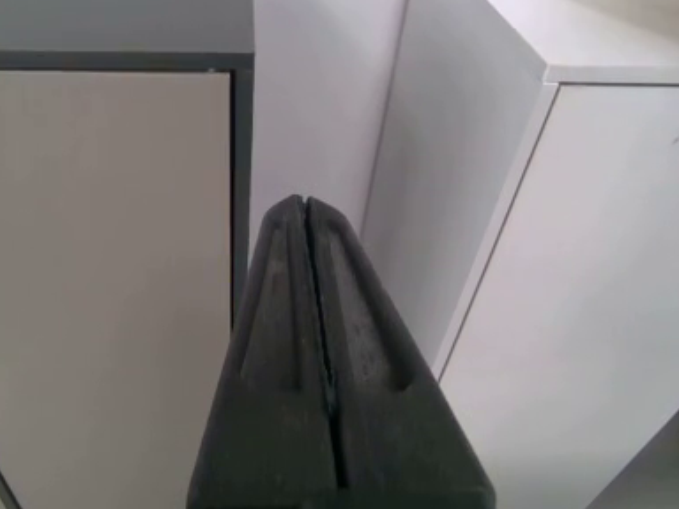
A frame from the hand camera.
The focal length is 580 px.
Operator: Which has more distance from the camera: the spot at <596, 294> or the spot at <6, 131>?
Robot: The spot at <596, 294>
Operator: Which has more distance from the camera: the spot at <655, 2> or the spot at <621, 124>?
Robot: The spot at <655, 2>
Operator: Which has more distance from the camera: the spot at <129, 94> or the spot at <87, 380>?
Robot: The spot at <87, 380>
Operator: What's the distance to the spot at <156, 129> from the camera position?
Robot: 36.2 centimeters
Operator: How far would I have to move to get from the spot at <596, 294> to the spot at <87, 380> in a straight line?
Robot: 47.2 centimeters
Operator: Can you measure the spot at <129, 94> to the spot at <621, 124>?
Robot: 32.0 centimeters
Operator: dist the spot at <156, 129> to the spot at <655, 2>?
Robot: 39.5 centimeters
